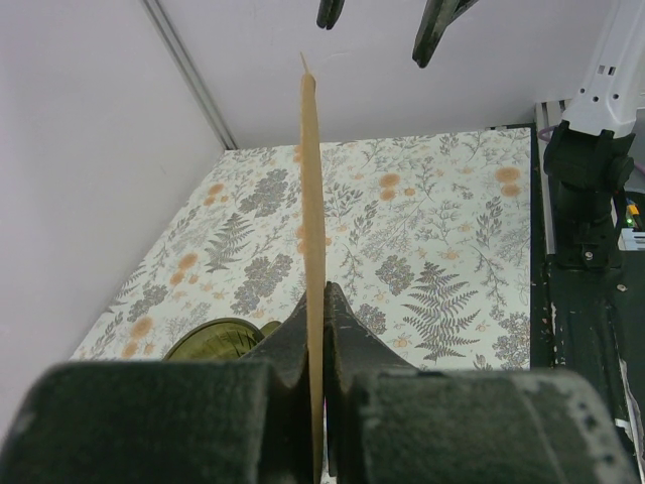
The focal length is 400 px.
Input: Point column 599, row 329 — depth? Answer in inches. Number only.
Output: 17.6
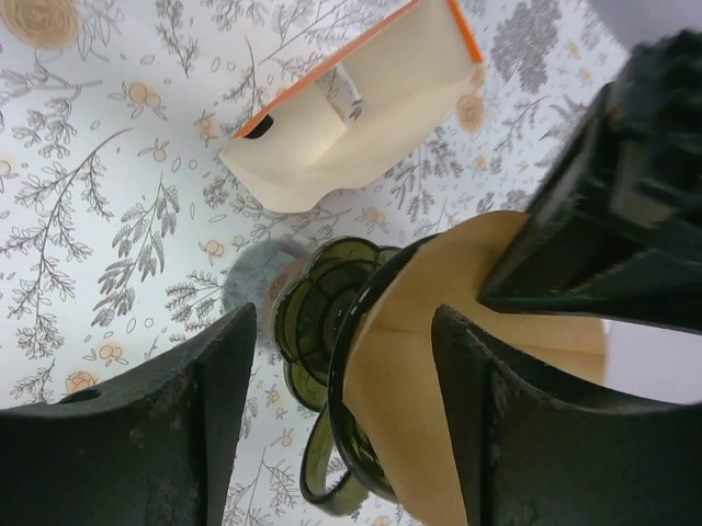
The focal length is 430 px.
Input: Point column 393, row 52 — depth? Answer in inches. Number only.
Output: 11.2
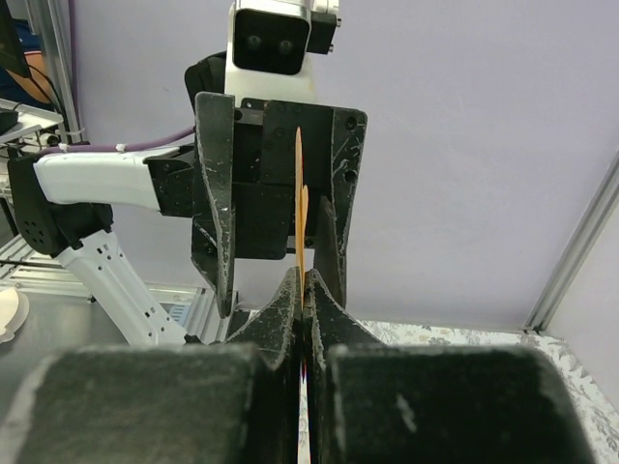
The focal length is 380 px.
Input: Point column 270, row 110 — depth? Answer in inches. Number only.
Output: 8.8
